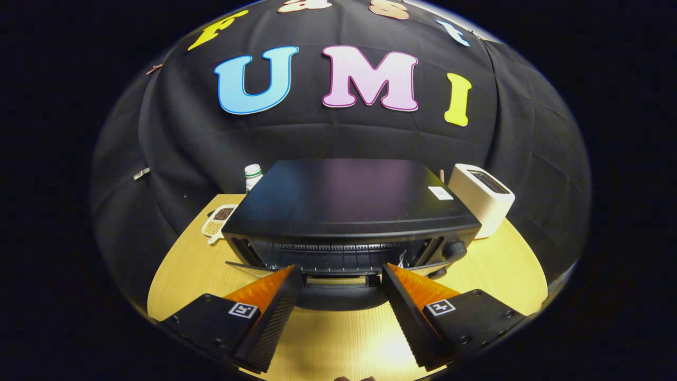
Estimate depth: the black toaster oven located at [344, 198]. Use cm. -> 22.1 cm
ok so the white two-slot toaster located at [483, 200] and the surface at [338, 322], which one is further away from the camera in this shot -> The white two-slot toaster located at [483, 200]
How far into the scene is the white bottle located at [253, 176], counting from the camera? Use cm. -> 31.7 cm
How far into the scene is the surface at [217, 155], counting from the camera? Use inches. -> 19.9 in
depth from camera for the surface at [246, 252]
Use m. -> 0.184 m
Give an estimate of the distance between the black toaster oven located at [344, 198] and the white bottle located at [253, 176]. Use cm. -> 21.4 cm
